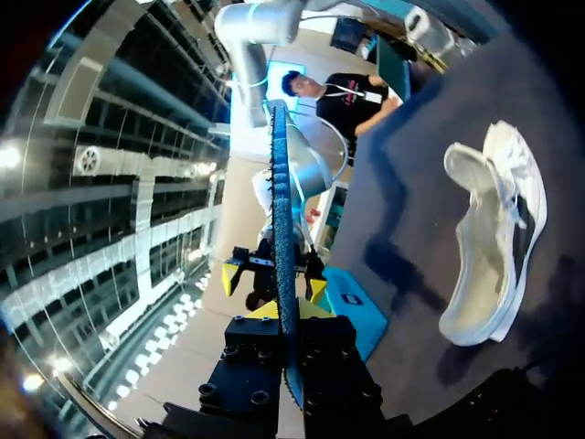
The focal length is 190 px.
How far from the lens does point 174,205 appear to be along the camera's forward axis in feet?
15.895

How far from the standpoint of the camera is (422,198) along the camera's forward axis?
0.373 m

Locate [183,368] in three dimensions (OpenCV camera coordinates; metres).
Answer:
(-1.010, 1.355, 1.222)

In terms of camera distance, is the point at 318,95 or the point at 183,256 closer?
the point at 318,95

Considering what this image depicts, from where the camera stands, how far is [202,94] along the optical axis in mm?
4155

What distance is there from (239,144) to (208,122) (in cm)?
380.1

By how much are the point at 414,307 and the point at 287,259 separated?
0.378 m

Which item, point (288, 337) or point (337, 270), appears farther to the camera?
point (337, 270)

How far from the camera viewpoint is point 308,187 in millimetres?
430

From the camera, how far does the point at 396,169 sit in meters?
0.520

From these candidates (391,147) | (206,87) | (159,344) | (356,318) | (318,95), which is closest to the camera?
(356,318)

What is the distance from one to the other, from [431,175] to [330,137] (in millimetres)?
1927

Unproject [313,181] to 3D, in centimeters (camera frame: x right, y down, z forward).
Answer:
(5.2, -9.5, 42.8)

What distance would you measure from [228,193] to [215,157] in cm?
424.3

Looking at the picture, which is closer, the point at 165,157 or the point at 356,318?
the point at 356,318

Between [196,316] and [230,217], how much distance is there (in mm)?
1412

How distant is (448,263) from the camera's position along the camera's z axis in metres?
0.256

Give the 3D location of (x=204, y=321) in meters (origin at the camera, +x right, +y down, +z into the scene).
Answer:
(-1.064, 1.200, 1.990)

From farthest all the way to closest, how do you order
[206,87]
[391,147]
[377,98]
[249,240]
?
[206,87], [249,240], [377,98], [391,147]

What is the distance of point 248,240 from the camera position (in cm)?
266.0

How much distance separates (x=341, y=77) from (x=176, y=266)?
20.843ft

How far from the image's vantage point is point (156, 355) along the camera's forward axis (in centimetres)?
307.9

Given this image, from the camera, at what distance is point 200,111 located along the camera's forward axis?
14.390 feet
